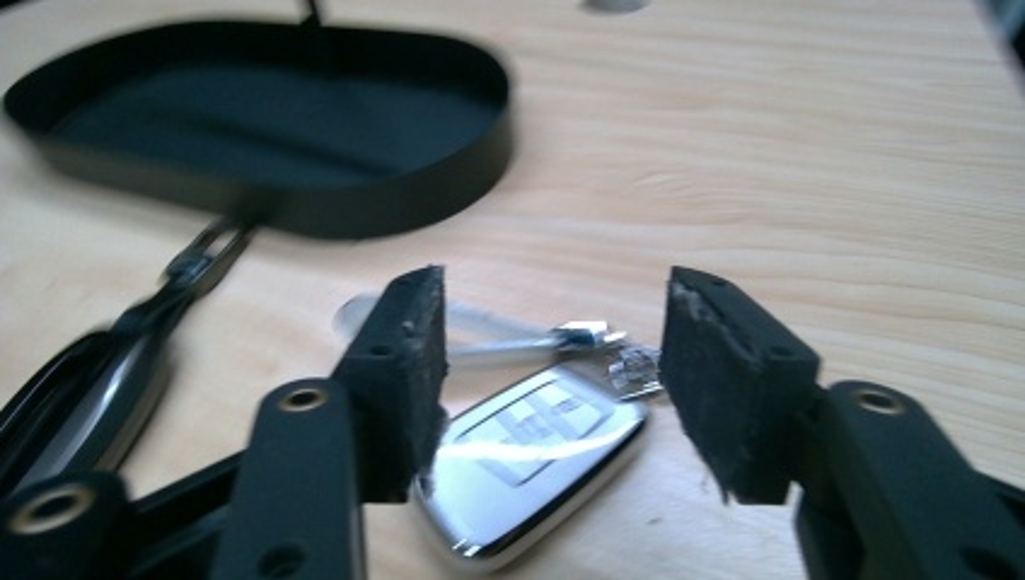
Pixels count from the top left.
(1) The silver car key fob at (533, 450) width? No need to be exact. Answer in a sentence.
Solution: It measures about 38 mm.
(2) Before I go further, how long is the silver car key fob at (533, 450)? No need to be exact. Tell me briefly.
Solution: Somewhere around 61 mm.
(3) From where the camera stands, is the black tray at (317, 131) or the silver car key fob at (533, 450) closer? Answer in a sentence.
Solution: That's the silver car key fob.
